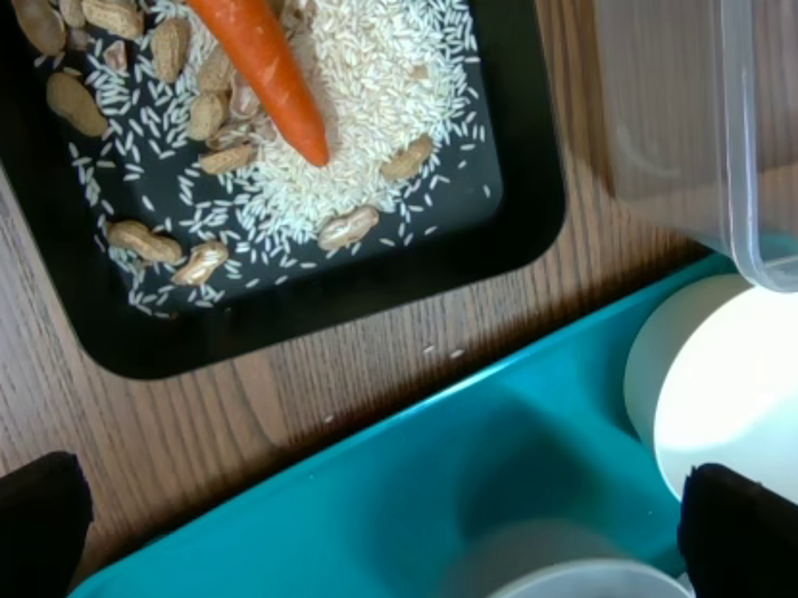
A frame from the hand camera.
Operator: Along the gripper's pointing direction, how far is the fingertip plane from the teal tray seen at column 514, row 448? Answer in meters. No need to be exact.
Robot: Around 0.17 meters forward.
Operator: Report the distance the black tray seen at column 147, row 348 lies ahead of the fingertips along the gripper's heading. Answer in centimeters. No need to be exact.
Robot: Around 13 centimeters forward.
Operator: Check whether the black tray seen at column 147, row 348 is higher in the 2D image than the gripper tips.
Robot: Yes.
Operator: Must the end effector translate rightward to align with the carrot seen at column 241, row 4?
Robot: No.
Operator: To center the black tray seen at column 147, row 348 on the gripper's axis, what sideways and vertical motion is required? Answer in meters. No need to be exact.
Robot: The gripper should go 0.09 meters to the left and 0.06 meters down.
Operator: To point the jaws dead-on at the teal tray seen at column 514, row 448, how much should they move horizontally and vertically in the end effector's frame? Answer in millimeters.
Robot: The sideways and vertical offset from the gripper's axis to the teal tray seen at column 514, row 448 is 64 millimeters to the right and 145 millimeters down.
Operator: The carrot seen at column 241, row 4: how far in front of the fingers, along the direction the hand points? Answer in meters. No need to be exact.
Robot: 0.15 meters along the approach axis.
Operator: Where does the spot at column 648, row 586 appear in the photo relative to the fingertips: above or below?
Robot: The spot at column 648, row 586 appears below the fingertips in the photo.
